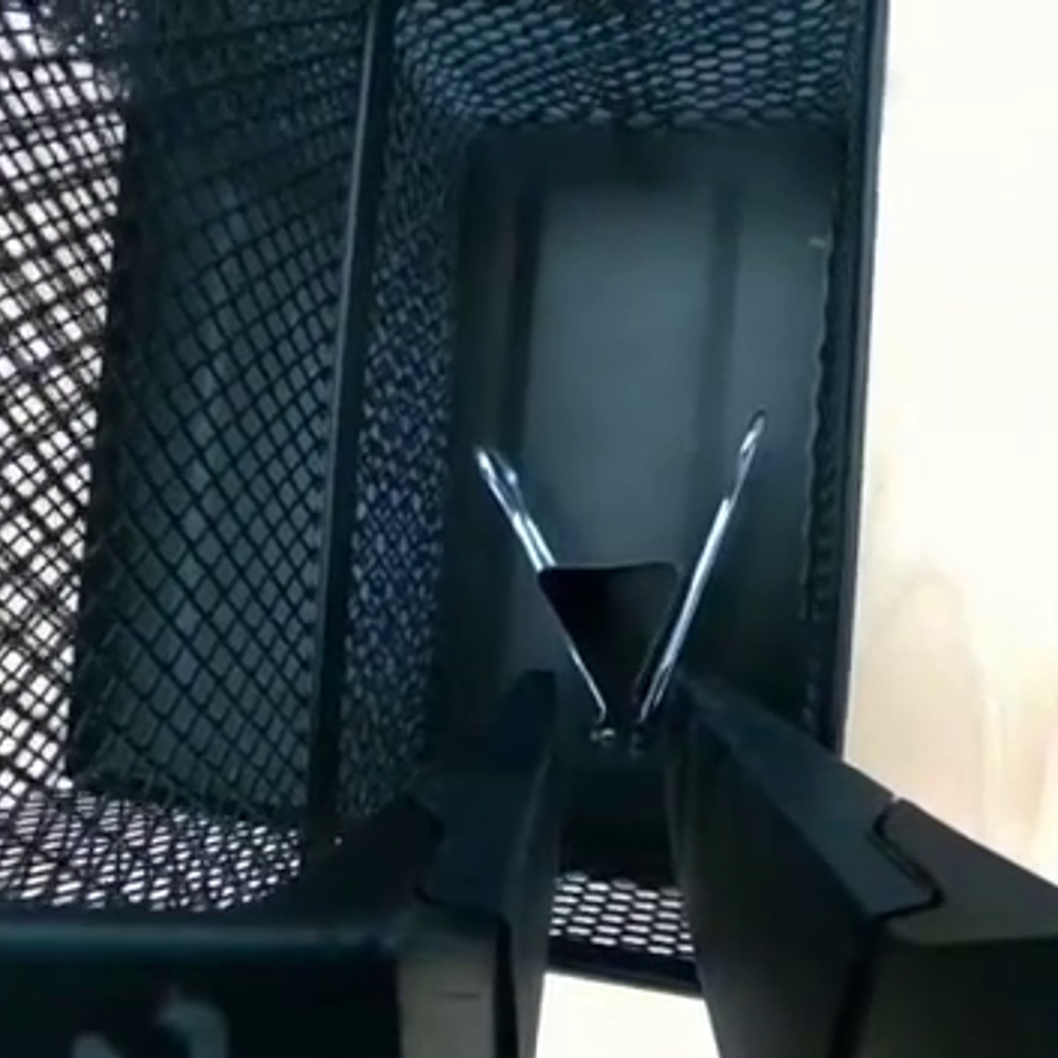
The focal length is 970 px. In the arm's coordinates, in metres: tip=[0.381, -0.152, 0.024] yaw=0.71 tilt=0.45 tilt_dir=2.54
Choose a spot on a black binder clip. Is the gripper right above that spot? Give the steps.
Black binder clip: at (609, 612)
Where the gripper would land: (594, 702)
Gap right in the image ≈ 0.003 m
Gap up in the image ≈ 0.012 m
Image right, in the arm's axes = (cos(yaw), sin(yaw)) = (cos(0.71), sin(0.71)) = (0.758, 0.652)
Image up, in the arm's axes = (-sin(yaw), cos(yaw)) = (-0.652, 0.758)
Move = gap right * image right + gap up * image up = 0.003 * (0.758, 0.652) + 0.012 * (-0.652, 0.758) = (-0.006, 0.011) m
Goal = tip + move = (0.381, -0.152) + (-0.006, 0.011) = (0.375, -0.141) m
Length of the move = sqrt((-0.006)^2 + 0.011^2) = 0.013 m
Lined up (within 0.02 m)? 0.013 < 0.02, so yes
